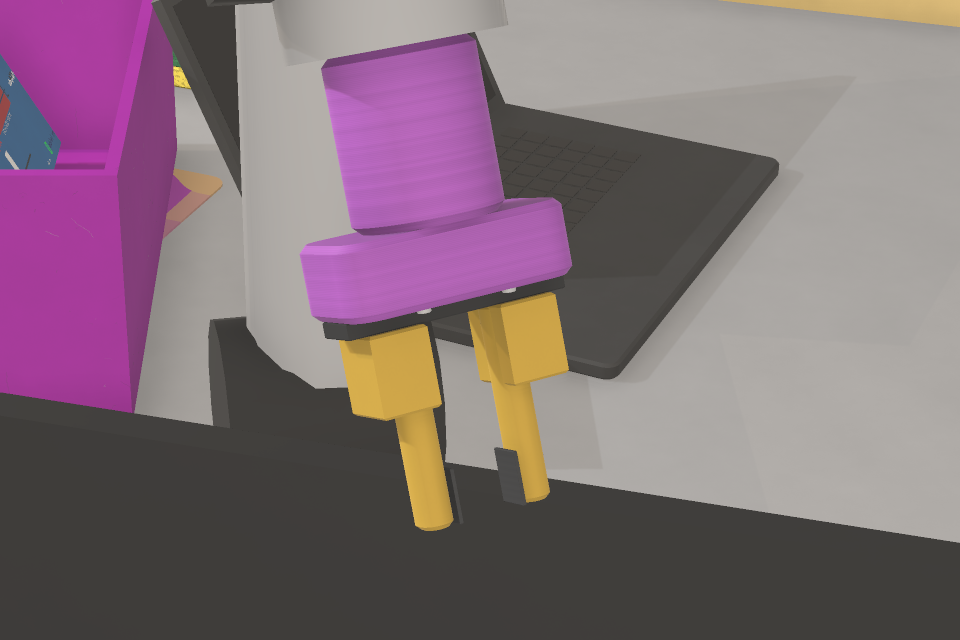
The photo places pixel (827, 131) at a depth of 1.82m.
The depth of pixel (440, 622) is 1.09m.
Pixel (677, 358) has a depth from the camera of 1.50m.
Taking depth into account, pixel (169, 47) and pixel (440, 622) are 0.73m apart.
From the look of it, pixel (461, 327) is 1.50m from the camera.
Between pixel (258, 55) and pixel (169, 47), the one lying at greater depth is pixel (169, 47).
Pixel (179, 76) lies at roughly 1.86m from the camera.
